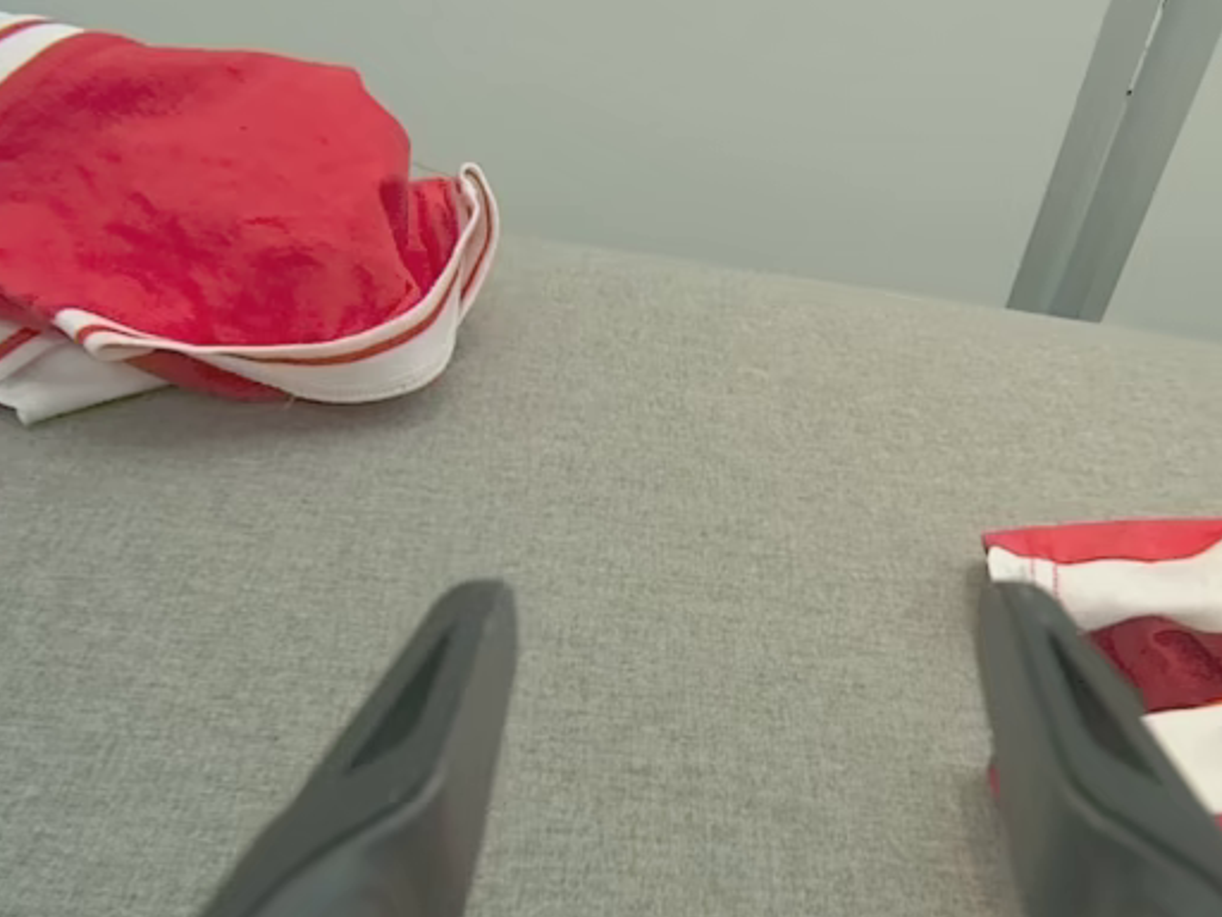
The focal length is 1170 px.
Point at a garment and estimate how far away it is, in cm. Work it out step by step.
Location: (63, 218)
Opposite edges: (51, 413), (110, 36)
Apparent size = sqrt((110 - 51)^2 + (413 - 36)^2) = 382 px
Real size ≈ 10.2 cm
Distance from the camera = focal length * real size / apparent size = 1170 * 10.2 / 382 = 31.2 cm
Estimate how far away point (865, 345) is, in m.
0.436
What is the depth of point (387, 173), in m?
0.319
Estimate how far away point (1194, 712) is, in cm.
25.1
